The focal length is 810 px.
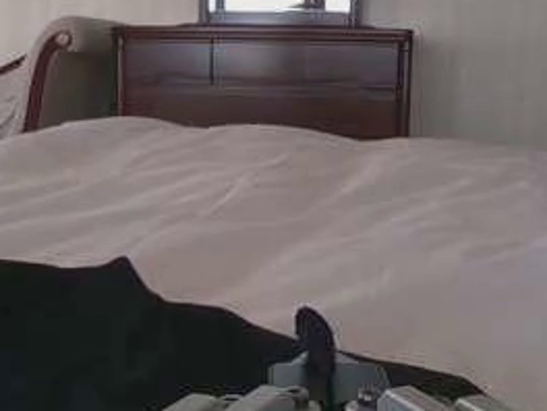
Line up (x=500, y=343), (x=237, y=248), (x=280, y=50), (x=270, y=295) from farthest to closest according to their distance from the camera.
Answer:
(x=280, y=50) > (x=237, y=248) > (x=270, y=295) > (x=500, y=343)

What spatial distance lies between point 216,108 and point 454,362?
278.0 centimetres

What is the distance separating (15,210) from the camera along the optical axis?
29.33 inches

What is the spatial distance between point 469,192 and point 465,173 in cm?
13.5

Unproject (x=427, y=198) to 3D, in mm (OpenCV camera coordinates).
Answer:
(163, -8, 857)

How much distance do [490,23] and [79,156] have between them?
100.88 inches

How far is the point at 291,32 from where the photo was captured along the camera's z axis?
3.05 meters

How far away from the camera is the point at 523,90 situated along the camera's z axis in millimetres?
3409

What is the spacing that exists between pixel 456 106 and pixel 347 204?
2.78m

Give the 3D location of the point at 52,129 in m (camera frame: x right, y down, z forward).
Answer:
(-0.379, -0.130, 1.401)

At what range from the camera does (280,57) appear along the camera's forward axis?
306.9 centimetres

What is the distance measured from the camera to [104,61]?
130.20 inches

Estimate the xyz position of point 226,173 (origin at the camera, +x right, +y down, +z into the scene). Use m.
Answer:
(-0.053, -0.037, 0.940)

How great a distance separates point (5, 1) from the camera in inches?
147.73

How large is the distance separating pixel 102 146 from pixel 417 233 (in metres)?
0.77

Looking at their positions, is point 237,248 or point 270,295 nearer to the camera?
point 270,295

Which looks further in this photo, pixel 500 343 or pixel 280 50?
pixel 280 50

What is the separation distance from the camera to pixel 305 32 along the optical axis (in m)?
3.04

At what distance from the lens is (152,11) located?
3635 millimetres

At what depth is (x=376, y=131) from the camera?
10.018 ft

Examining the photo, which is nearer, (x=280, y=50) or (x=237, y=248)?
(x=237, y=248)

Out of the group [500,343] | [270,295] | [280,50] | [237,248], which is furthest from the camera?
[280,50]

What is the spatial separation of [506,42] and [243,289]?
3117 millimetres
